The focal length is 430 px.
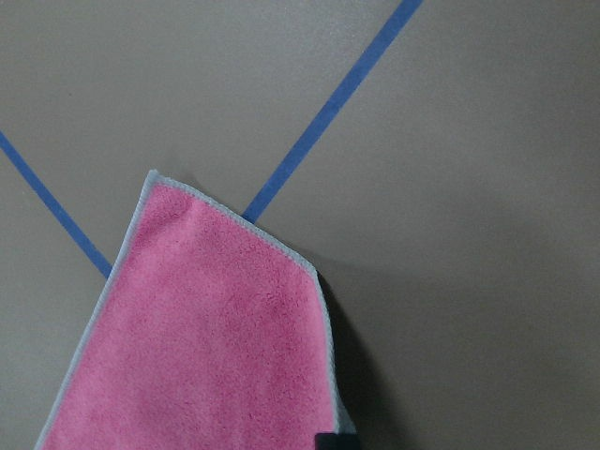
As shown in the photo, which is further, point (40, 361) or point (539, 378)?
point (40, 361)

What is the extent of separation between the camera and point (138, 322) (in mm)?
298

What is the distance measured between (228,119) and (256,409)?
18.3cm

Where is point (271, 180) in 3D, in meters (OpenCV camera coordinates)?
(-0.018, -0.027, 0.270)

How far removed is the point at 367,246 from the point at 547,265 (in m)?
0.090

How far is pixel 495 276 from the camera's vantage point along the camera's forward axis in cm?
21.9

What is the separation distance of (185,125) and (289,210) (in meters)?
0.101

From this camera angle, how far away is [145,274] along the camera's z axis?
0.301 meters

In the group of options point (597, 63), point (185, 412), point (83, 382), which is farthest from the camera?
point (83, 382)

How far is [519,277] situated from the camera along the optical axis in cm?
21.5

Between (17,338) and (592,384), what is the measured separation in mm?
394

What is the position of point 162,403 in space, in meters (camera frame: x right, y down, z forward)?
(-0.090, 0.118, 0.284)

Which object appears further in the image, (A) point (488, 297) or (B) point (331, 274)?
(B) point (331, 274)

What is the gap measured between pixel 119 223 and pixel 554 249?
0.908 ft

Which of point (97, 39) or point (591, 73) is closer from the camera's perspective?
point (591, 73)

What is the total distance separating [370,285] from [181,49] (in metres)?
0.210

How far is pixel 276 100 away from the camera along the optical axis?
0.274m

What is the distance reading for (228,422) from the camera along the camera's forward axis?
0.263 metres

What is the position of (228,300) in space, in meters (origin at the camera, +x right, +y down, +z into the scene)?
(-0.045, 0.048, 0.271)

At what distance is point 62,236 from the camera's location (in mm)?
337

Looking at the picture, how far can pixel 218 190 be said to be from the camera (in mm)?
285

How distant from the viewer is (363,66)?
0.831ft

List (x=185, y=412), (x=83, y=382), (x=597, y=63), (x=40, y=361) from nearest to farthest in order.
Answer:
1. (x=597, y=63)
2. (x=185, y=412)
3. (x=83, y=382)
4. (x=40, y=361)
